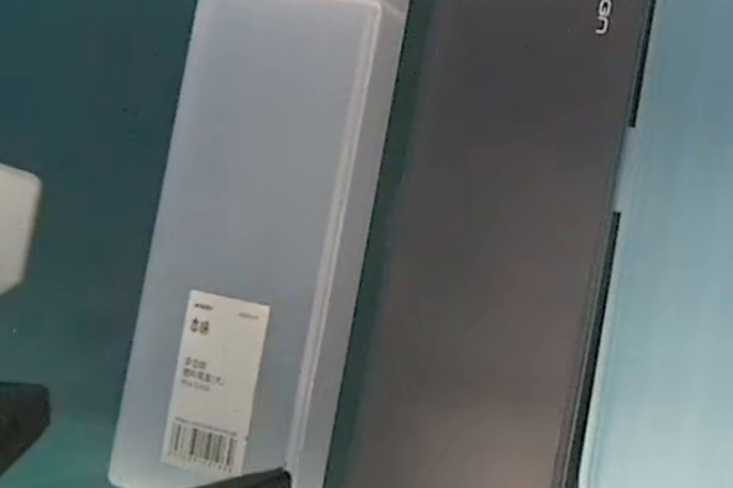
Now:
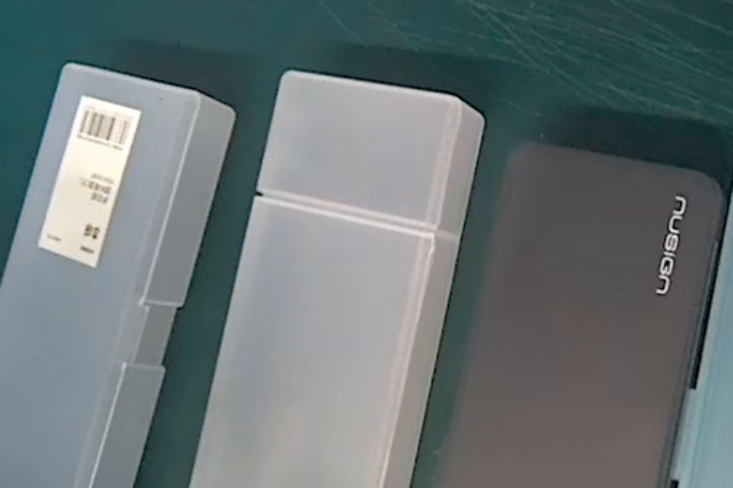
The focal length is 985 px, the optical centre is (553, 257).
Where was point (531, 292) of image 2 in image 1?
[476, 47]
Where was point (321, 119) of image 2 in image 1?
out of view
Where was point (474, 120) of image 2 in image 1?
out of view
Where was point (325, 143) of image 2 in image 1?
out of view
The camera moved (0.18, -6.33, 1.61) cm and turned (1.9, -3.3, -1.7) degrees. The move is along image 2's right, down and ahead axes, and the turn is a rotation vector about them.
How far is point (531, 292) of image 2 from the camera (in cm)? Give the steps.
Match in image 1: (476, 47)
Lens distortion: small, but non-square pixels can throw off triangulation
Depth ≈ 30.4 cm
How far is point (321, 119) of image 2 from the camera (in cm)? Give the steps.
Match in image 1: out of view, so can't triangulate
Depth ≈ 33.9 cm
